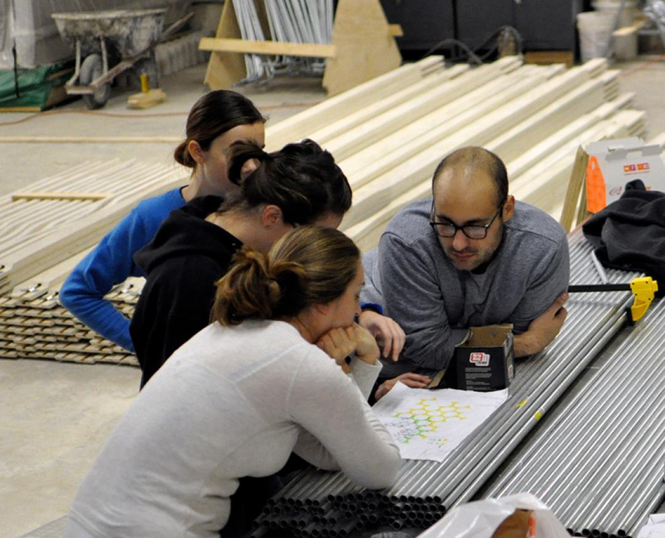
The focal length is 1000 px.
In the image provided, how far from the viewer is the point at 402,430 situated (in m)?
2.78

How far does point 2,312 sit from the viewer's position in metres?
5.38

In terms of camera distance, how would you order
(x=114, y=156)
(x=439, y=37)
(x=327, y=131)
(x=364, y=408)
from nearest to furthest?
(x=364, y=408) < (x=327, y=131) < (x=114, y=156) < (x=439, y=37)

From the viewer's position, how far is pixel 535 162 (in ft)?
23.3

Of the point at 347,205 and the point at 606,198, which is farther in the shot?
the point at 606,198

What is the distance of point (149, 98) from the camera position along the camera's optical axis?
1090cm

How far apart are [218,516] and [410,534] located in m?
0.45

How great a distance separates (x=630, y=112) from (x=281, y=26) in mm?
3952

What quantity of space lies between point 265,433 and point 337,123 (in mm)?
5467

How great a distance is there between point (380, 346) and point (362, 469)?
68 cm

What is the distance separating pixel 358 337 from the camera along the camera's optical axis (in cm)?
243

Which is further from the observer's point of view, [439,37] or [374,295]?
[439,37]

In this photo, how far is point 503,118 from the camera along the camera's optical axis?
748 cm

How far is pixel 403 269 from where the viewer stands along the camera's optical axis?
10.3 ft

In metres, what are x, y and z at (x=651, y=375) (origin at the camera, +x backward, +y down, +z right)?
(-3.09, 0.33, 0.99)

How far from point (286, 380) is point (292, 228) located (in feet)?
1.95

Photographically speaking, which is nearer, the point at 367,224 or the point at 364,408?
the point at 364,408

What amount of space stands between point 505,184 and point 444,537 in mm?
1341

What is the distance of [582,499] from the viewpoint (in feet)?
7.90

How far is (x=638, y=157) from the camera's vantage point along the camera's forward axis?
464 centimetres

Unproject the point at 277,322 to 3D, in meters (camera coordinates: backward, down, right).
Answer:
(-2.21, 0.12, -0.12)

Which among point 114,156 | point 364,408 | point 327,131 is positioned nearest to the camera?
point 364,408

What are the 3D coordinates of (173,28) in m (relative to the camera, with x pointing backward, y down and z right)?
(-12.30, -2.97, -1.97)
